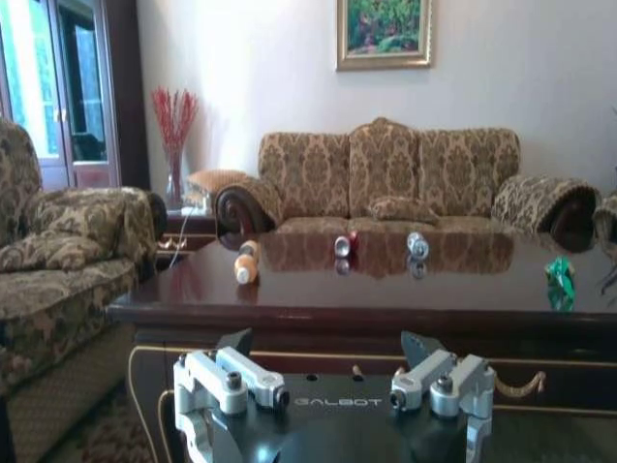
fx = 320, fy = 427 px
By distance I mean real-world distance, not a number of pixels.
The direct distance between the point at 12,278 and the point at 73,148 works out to 1.81 m.
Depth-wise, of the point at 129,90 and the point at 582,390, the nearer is the point at 582,390.
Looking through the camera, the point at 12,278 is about 1.16 m away.
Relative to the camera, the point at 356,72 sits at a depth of 2.71 m.
